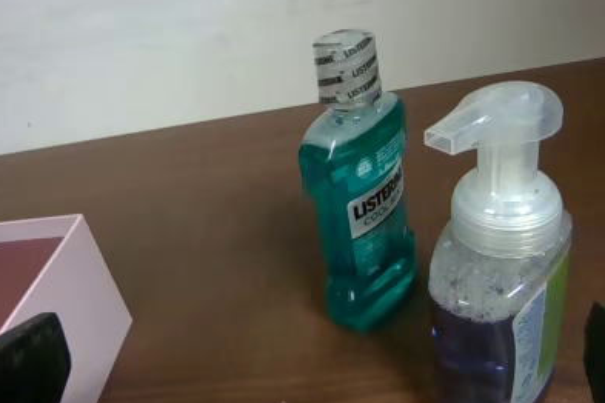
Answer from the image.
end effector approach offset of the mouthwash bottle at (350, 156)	0.16 meters.
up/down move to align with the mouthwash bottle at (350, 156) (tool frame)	Down 0.03 meters.
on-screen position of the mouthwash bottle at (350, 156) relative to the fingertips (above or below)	Above.
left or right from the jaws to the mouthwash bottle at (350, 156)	Right.
